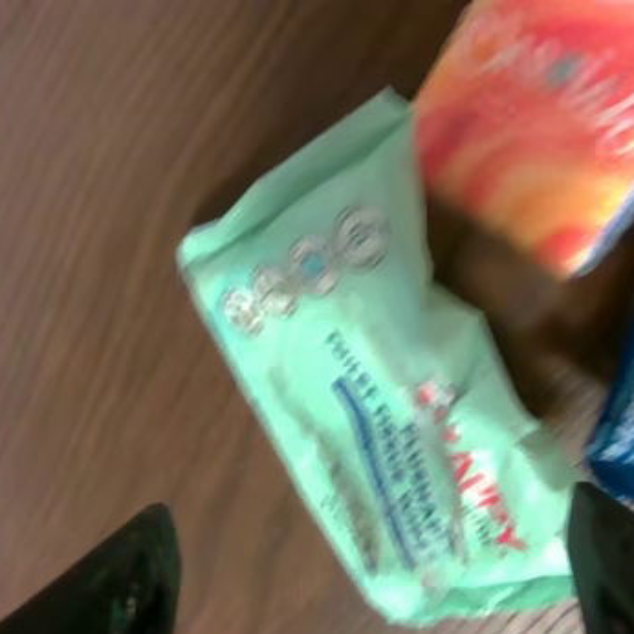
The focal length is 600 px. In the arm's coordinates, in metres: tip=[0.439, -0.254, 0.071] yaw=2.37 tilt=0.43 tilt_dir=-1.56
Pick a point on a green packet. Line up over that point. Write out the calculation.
Green packet: at (431, 475)
Going straight down, the gripper lands at: (422, 445)
Error right in the image ≈ 0.003 m
Error up in the image ≈ -0.007 m
Image right, in the arm's axes = (cos(yaw), sin(yaw)) = (cos(2.37), sin(2.37)) = (-0.717, 0.697)
Image up, in the arm's axes = (-sin(yaw), cos(yaw)) = (-0.697, -0.717)
Move = error right × image right + error up × image up = 0.003 × (-0.717, 0.697) + (-0.007) × (-0.697, -0.717) = (0.003, 0.007) m
Goal = tip + move = (0.439, -0.254) + (0.003, 0.007) = (0.442, -0.247) m
Distance to move = √(0.003² + 0.007²) = 0.008 m
Lined up before the move (within 0.02 m)? 0.008 < 0.02, so yes
